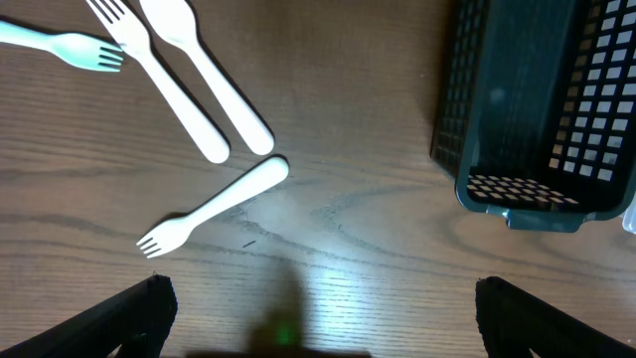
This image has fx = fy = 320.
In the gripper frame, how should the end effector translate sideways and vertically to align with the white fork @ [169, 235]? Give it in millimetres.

Left 139 millimetres; down 104 millimetres.

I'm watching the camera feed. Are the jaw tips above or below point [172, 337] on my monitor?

Above.

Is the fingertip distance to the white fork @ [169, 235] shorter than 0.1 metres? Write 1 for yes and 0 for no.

0

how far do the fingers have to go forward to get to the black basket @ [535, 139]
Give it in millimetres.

212 millimetres.

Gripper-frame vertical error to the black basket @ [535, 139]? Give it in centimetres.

Down 2.5 centimetres.

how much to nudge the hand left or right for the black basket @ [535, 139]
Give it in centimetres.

Right 19.9 centimetres.

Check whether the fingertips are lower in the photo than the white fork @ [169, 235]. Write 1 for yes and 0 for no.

1.

